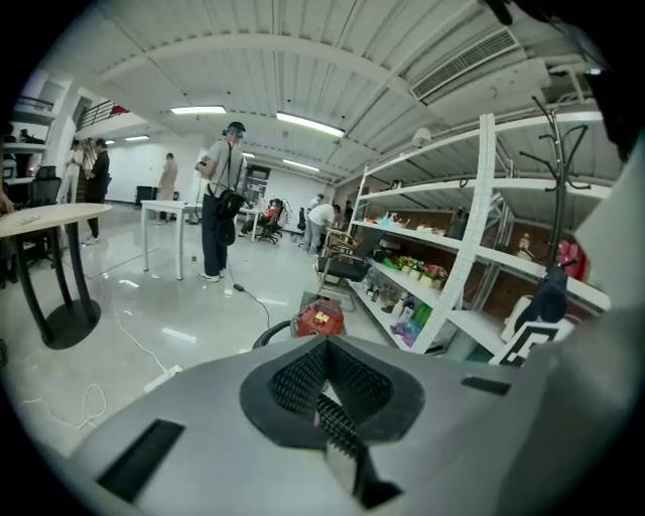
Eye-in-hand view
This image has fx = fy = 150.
> closer one? pixel [364, 149] / the floor ahead @ [217, 320]
Answer in JSON.
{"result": "floor ahead @ [217, 320]"}
> Give me the range from the camera to pixel [367, 258]. [metres] Answer in JSON.
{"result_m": 1.88}
> Estimate the distance between the camera and pixel [433, 211]. [metres] Answer in JSON.
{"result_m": 1.66}
